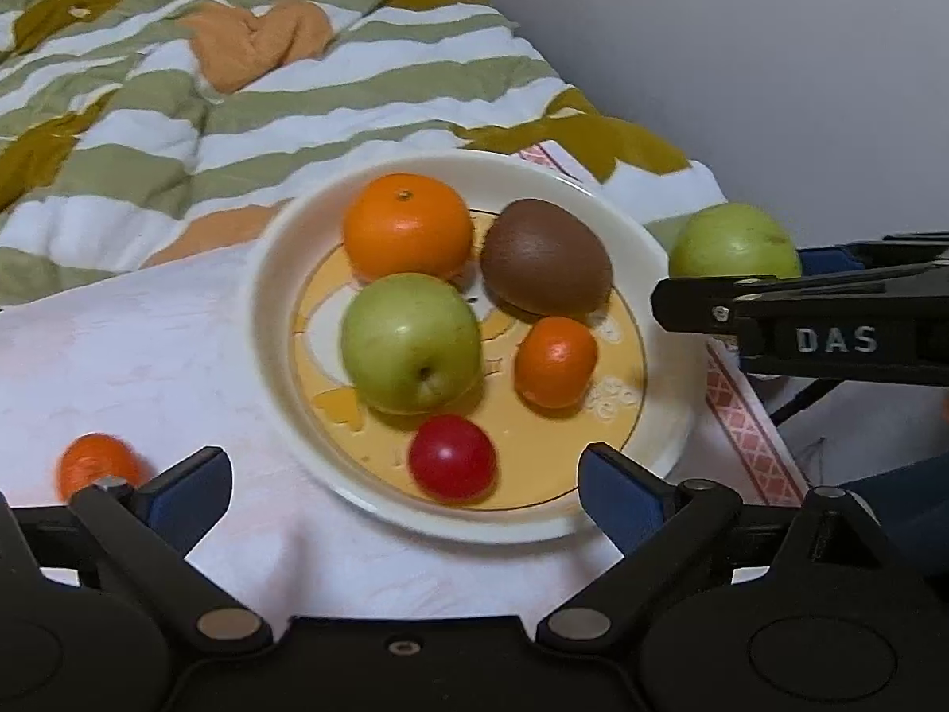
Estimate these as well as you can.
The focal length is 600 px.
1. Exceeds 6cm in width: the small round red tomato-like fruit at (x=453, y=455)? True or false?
False.
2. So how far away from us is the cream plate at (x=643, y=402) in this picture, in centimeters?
25.2
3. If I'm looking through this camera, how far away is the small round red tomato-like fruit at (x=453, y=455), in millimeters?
208
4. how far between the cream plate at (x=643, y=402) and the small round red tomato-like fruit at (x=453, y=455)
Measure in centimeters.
10.1
